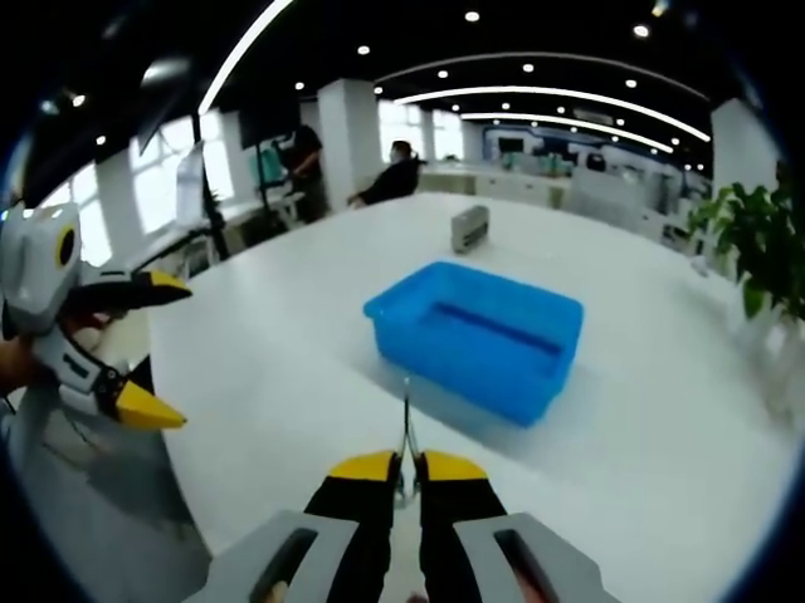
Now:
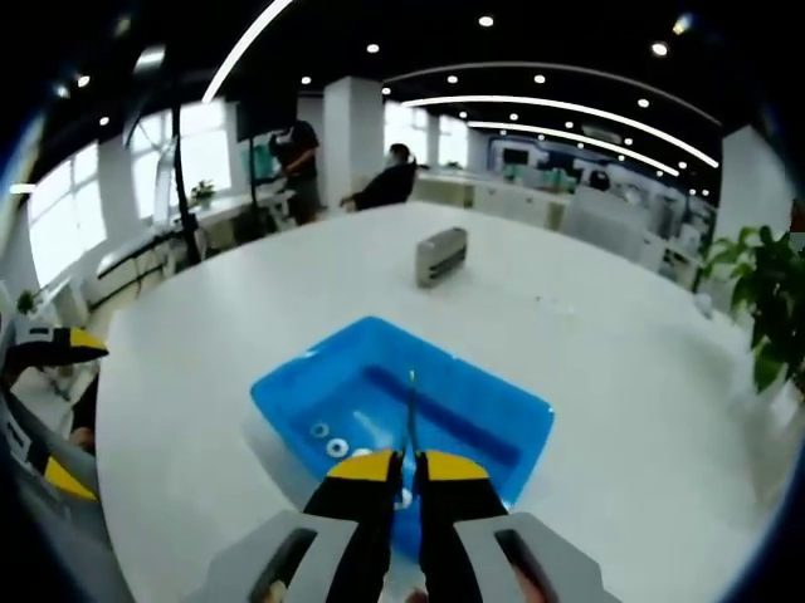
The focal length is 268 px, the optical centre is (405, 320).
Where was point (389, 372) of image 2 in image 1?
[453, 305]
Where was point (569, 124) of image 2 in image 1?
[561, 110]
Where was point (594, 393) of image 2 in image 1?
[608, 318]
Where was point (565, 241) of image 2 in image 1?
[570, 217]
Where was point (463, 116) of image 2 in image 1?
[456, 109]
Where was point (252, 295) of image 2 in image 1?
[305, 271]
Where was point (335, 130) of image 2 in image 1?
[332, 132]
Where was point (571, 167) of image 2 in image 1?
[567, 152]
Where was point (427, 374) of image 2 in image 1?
[485, 298]
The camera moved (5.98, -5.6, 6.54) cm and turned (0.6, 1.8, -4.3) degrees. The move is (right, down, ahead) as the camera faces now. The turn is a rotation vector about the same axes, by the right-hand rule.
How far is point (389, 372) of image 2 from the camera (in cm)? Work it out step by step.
Match in image 1: (453, 305)
Lens distortion: small
Without the rotation = (453, 305) rotated by (-0.6, -1.8, 4.3) degrees = (445, 311)
Shift in y = 311 - 372 = -61 px
Pixels from centre = 311 - 320 = -9 px
Depth = (focal length * move down - pixels from centre * move ahead) / shift = (268 * (-5.6) - (-9) * 6.54) / (-61) = (-1500.8 - (-58.86)) / (-61) = -1441.94 / (-61) = 23.6 cm
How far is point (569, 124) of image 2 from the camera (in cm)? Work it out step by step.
Match in image 1: (561, 110)
Lens distortion: too large to triangulate
Depth by eye ~ 328.7 cm
